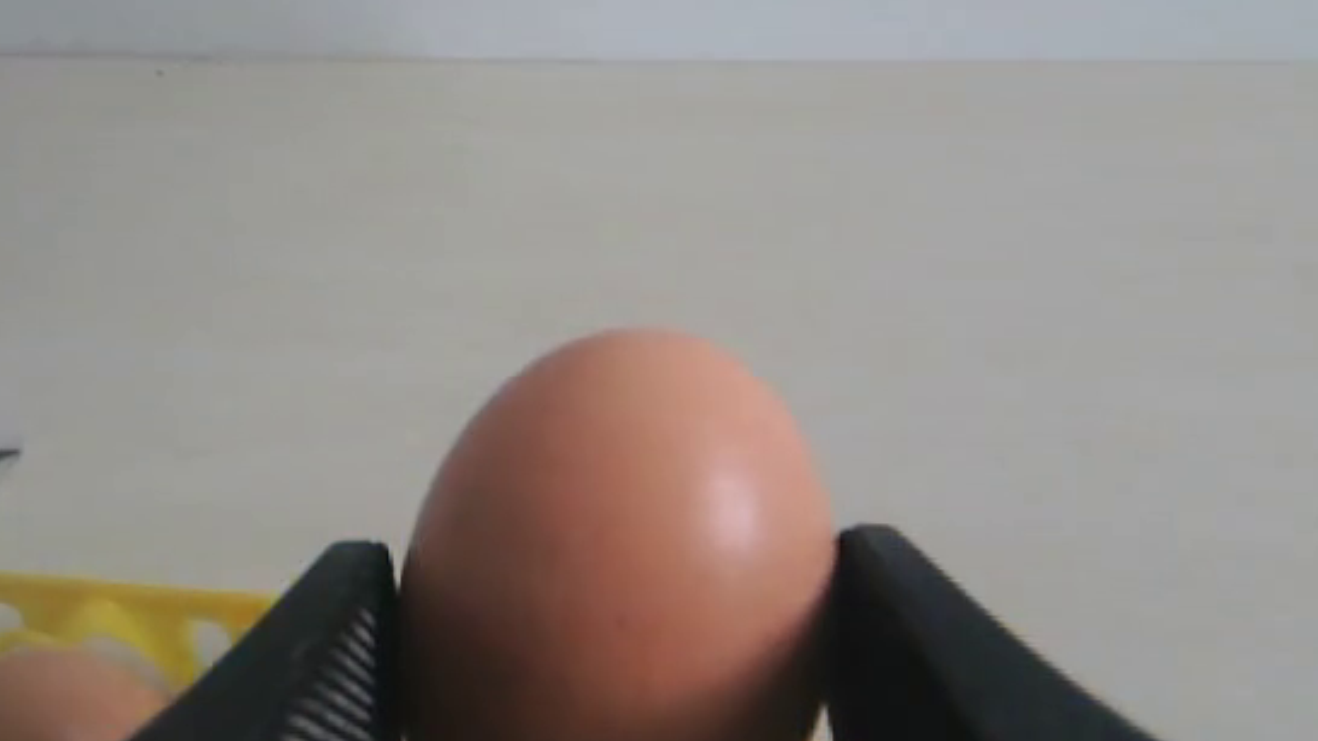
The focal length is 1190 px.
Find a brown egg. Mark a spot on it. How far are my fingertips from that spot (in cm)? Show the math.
Where the fingertips would meet: pixel (611, 626), depth ≈ 12.0 cm
Brown egg: pixel (623, 553), depth ≈ 10.0 cm
Forward = object depth - fingertip depth = 10.0 - 12.0 = -2.0 cm
Right of the fingertips ≈ 0.1 cm
Down from the fingertips ≈ -1.2 cm
Distance = √(forward² + right² + down²) = √((-2.0)² + 0.1² + (-1.2)²) = 2.3 cm
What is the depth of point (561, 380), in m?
0.11
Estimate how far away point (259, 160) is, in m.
0.42
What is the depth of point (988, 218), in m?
0.38
